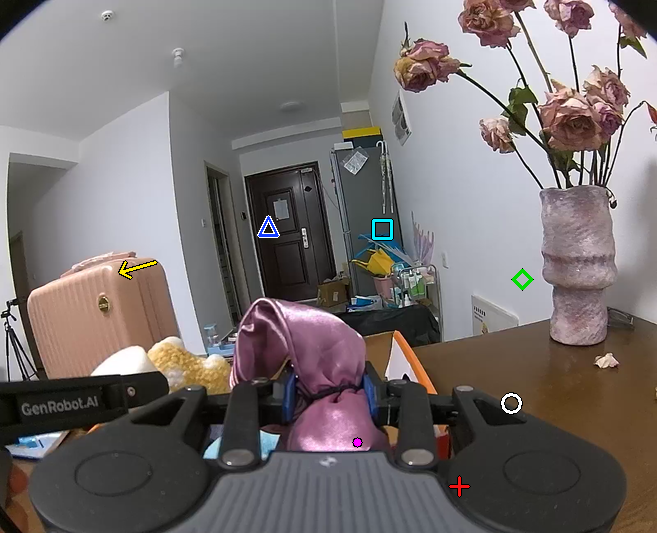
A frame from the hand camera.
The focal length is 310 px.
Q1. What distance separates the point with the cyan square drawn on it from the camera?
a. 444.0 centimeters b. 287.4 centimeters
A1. b

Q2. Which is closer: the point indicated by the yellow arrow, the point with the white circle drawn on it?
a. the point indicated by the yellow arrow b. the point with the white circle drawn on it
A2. b

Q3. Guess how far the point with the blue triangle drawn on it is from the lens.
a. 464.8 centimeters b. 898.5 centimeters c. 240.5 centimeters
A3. a

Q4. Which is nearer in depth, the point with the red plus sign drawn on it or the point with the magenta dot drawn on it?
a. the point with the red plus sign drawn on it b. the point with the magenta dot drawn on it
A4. a

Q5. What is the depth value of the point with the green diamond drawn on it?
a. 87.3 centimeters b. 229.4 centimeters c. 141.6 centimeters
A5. a

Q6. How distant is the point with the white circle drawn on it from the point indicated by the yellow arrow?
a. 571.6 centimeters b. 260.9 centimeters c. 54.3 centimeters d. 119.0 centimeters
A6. c

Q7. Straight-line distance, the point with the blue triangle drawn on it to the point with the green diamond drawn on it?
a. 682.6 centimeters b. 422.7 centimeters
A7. b

